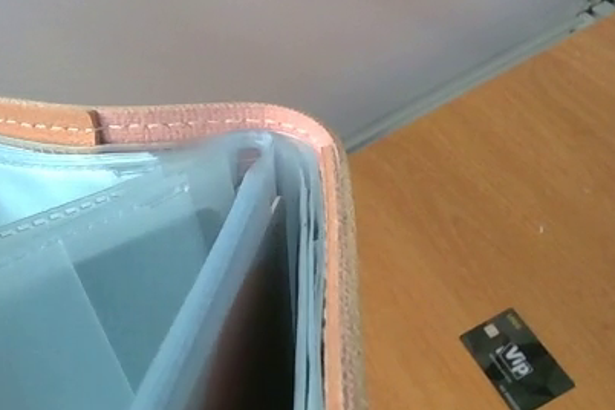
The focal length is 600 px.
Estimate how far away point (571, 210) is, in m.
0.552
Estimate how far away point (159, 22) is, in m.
0.543
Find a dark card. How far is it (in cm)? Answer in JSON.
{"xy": [505, 348], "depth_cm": 49.5}
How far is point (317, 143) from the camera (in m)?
0.091
